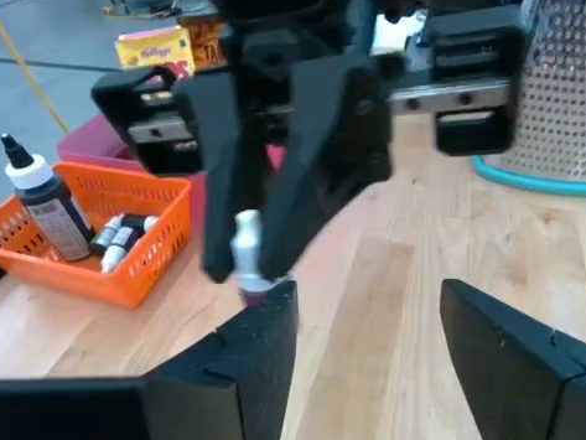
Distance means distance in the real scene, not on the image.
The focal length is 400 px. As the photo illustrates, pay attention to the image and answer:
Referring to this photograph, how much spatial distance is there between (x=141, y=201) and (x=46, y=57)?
370.1 centimetres

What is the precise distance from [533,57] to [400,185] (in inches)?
6.50

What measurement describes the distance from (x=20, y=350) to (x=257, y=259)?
0.949 ft

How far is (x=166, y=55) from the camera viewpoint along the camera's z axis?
1.504ft

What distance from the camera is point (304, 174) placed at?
13.2cm

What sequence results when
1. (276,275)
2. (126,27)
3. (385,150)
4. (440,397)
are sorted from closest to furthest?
(276,275) → (385,150) → (440,397) → (126,27)

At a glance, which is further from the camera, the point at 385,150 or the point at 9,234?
the point at 9,234

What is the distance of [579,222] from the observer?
0.342 metres

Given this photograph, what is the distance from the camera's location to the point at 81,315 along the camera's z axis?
0.337 meters

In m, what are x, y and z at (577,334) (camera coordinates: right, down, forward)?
(0.204, 0.082, 0.266)

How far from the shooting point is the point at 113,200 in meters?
0.404

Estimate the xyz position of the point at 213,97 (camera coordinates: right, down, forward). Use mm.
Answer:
(-30, -47, 157)

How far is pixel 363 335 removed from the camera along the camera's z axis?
290 mm

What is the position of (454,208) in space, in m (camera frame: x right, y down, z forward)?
(0.156, -0.011, 0.376)

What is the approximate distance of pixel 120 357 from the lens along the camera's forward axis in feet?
0.997

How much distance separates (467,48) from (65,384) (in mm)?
158

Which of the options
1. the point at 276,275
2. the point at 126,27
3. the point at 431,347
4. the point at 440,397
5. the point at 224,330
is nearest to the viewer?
the point at 224,330

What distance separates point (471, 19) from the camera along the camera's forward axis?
0.131 metres

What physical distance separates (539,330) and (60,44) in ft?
14.136

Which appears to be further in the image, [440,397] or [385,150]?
[440,397]

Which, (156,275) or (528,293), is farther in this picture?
(156,275)

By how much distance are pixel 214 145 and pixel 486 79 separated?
105 millimetres

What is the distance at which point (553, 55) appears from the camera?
329mm
